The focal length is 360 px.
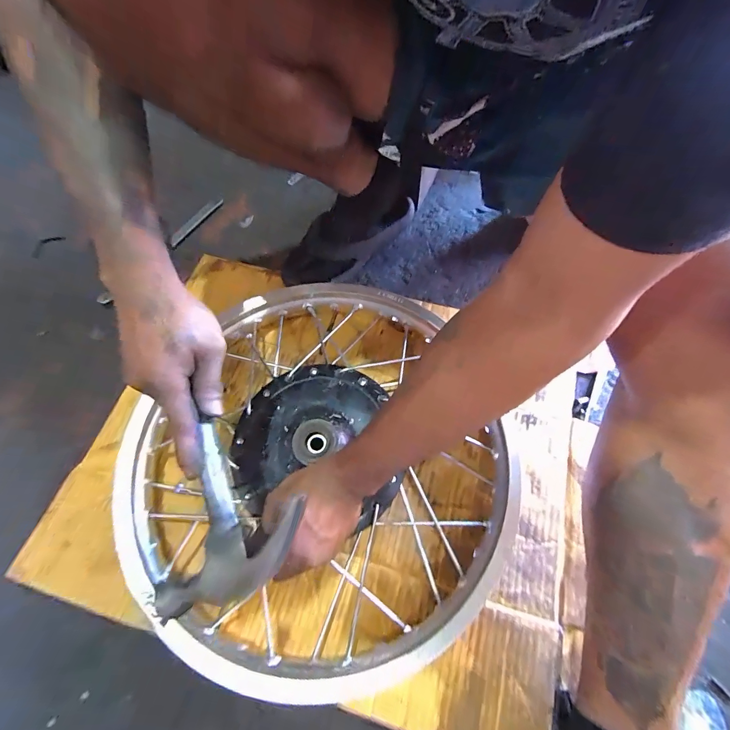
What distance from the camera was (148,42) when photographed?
0.588 feet

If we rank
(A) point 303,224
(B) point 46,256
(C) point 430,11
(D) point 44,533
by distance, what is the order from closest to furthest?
1. (C) point 430,11
2. (D) point 44,533
3. (A) point 303,224
4. (B) point 46,256

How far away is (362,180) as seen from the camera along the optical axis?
0.457m

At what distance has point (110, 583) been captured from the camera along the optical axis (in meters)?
0.394

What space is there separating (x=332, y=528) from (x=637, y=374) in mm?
284

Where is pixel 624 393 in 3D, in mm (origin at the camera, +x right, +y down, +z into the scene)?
(215, 24, 295)

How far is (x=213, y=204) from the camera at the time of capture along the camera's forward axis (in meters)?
0.653

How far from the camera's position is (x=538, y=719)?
35.0cm

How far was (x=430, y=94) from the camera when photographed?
1.175 ft

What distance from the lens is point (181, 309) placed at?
0.284 meters

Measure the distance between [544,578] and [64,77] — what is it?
2.031 ft

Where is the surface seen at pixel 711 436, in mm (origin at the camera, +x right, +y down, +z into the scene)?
(248, 51, 255)

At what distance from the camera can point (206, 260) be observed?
0.597 m

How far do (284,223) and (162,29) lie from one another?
481mm

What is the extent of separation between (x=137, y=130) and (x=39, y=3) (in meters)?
0.078

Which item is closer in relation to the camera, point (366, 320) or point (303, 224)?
point (366, 320)

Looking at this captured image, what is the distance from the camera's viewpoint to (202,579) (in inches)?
10.22

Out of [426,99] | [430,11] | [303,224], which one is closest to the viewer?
[430,11]

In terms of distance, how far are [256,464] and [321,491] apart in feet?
0.361

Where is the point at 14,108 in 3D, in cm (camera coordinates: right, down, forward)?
(-74.1, -54.2, 75.4)

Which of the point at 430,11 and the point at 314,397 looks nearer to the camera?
the point at 430,11

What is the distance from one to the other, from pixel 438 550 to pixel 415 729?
0.516ft

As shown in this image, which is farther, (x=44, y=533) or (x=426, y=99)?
(x=44, y=533)
